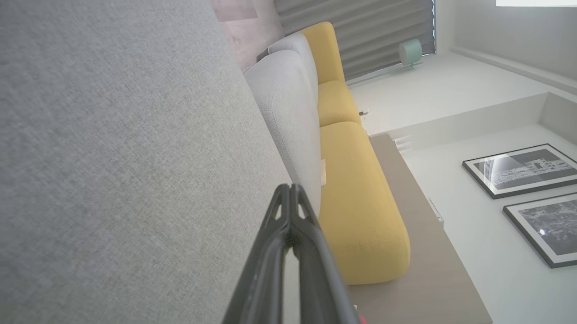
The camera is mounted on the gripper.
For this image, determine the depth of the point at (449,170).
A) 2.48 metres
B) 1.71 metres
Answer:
B)
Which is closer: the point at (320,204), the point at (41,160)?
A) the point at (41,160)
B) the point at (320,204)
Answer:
A)
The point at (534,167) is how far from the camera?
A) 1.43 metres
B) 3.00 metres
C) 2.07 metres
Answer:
A)
